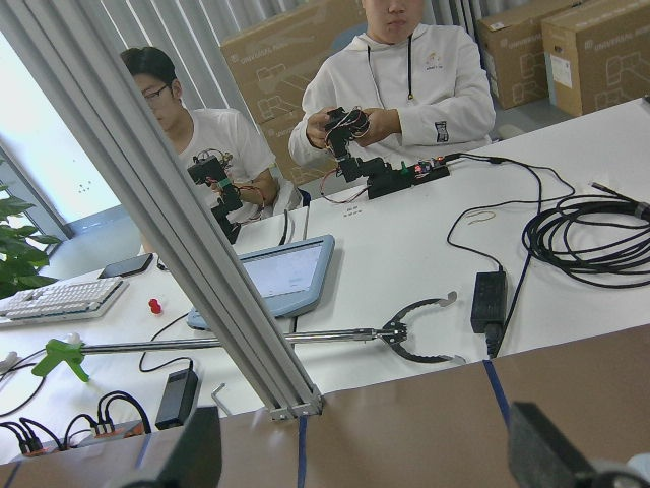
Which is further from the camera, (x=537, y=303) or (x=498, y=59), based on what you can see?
(x=498, y=59)

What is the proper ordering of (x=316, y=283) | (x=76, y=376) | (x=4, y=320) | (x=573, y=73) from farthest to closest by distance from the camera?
(x=573, y=73)
(x=4, y=320)
(x=76, y=376)
(x=316, y=283)

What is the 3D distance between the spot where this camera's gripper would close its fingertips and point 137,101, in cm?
33.4

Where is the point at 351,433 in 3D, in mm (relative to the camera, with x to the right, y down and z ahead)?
(29, 224, 559)

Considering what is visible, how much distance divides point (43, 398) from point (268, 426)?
625 millimetres

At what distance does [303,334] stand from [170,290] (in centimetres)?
48.4

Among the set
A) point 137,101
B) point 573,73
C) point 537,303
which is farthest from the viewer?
point 573,73

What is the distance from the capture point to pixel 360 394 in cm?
59.7

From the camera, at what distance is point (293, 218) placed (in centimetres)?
120.8

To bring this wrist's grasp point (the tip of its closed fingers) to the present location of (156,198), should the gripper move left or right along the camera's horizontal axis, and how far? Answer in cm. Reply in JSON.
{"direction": "left", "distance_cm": 16.4}

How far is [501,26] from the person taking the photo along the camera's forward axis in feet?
8.801

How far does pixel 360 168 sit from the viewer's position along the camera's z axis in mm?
1123

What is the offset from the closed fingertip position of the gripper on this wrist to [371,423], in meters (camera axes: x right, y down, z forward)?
(0.041, 0.155, 0.401)

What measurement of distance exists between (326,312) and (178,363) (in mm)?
300

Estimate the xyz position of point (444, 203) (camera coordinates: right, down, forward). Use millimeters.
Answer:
(251, -86, 1011)

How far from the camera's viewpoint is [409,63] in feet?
4.425

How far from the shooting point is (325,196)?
4.066 feet

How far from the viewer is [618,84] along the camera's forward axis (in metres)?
2.391

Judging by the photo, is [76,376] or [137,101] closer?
[137,101]

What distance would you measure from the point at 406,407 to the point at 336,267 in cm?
43.6

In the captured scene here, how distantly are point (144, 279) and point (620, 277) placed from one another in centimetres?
105.1

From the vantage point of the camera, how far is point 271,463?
1.862 ft

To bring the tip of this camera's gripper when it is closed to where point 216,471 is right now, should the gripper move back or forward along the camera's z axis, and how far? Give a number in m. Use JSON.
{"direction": "back", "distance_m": 0.021}

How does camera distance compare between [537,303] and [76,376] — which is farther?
[76,376]

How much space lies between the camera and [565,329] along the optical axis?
656 mm

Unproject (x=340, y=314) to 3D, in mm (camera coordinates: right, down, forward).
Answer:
(24, 127, 847)

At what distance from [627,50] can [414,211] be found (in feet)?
6.586
